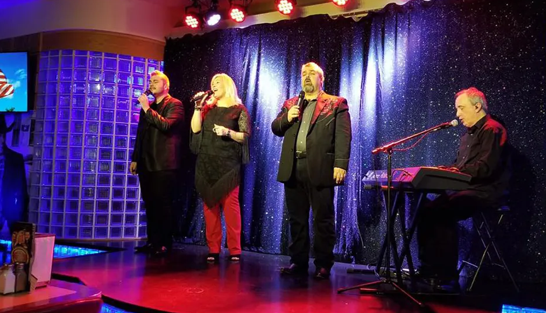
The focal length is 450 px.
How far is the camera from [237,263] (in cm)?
396

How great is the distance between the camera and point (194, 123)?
4.09m

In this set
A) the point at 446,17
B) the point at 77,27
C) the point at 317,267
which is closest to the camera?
the point at 317,267

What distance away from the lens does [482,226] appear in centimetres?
370

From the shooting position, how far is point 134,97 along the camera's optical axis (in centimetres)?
553

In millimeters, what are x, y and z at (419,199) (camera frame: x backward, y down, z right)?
(-3331, 317, 1092)

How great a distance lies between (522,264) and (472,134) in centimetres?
116

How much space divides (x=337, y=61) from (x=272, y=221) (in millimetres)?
1776

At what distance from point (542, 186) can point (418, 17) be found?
1.84 metres

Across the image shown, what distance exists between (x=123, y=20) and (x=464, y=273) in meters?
4.67

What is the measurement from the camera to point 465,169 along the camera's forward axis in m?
3.21

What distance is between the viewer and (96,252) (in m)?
4.78

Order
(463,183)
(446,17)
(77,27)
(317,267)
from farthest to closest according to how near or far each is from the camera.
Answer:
(77,27), (446,17), (317,267), (463,183)

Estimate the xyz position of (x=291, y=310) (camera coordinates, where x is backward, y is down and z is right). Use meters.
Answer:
(-2.48, 0.85, 0.10)

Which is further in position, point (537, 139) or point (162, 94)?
point (162, 94)

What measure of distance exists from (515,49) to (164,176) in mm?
3320

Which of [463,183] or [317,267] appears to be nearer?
[463,183]

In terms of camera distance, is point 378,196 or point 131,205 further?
point 131,205

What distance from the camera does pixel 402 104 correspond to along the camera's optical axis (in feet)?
13.6

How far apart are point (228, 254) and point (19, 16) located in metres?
4.26

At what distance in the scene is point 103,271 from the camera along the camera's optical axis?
344 centimetres

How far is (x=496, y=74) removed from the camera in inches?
150

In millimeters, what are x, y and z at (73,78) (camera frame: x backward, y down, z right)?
(-5418, -933, -2404)
